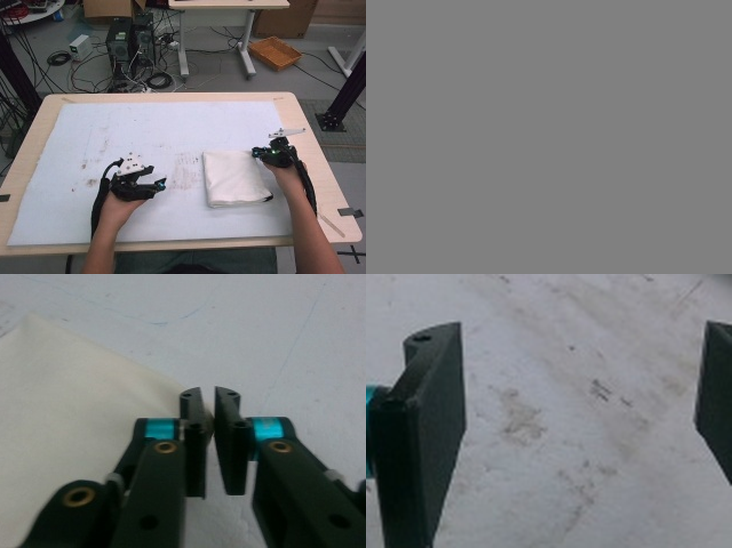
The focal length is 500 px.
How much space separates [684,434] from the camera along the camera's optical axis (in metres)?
0.17

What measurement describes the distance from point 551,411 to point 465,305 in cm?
5.9

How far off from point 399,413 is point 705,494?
114 mm

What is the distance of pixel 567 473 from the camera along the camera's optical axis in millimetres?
160

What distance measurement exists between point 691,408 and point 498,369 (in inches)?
2.75

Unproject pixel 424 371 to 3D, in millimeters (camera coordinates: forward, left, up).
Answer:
(85, 21, 7)

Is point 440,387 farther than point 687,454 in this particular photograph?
No

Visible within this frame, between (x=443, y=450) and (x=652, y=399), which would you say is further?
(x=652, y=399)

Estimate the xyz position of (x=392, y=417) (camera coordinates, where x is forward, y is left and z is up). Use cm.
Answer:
(7.5, 2.4, -0.1)

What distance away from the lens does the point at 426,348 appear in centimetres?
9.3

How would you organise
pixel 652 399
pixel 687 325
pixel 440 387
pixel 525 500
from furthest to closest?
pixel 687 325, pixel 652 399, pixel 525 500, pixel 440 387

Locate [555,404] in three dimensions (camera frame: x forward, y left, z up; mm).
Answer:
(174, -2, 3)

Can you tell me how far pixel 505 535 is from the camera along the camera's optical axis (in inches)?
5.82

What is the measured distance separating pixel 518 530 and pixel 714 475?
6.5 cm

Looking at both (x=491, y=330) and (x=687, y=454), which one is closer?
(x=687, y=454)

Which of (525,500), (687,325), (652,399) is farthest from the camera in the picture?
(687,325)

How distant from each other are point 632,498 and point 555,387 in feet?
0.15

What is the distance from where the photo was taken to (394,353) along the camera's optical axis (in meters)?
0.18

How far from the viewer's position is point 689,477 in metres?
0.16

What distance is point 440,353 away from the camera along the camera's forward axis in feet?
0.30

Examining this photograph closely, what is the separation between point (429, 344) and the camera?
95 mm

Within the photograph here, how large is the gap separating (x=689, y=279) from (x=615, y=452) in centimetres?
9.6

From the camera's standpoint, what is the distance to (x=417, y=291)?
0.20 metres
